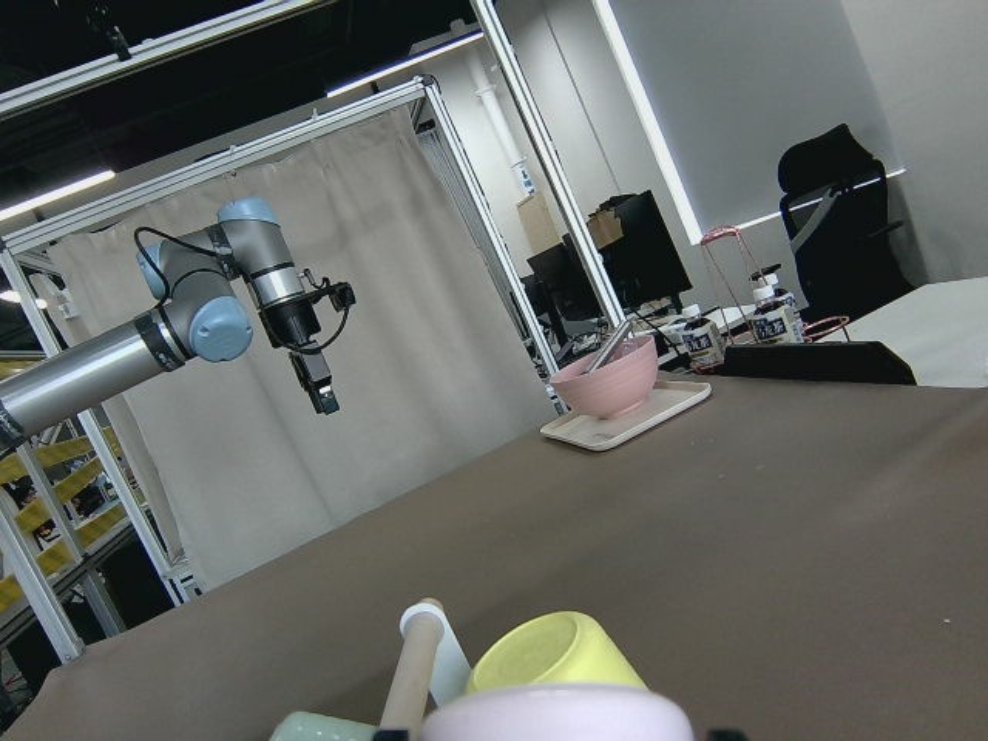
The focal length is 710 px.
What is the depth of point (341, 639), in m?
0.794
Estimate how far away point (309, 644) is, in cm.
82.8
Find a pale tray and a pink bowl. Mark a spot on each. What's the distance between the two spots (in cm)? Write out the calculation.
Pale tray: at (670, 397), depth ≈ 117.8 cm
Pink bowl: at (615, 389), depth ≈ 118.3 cm
Difference in the image plane ≈ 9.2 cm
Depth difference = 118.3 - 117.8 = 0.5 cm
Total distance = √(difference in the image plane² + depth difference²) = √(9.2² + 0.5²) = 9.2 cm
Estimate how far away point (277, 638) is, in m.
0.893
